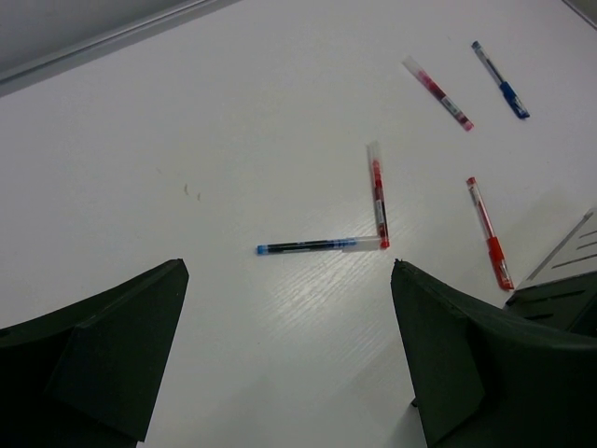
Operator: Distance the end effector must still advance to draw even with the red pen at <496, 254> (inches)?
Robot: ~6.8 in
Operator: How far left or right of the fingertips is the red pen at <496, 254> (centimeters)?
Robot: right by 24.5 cm
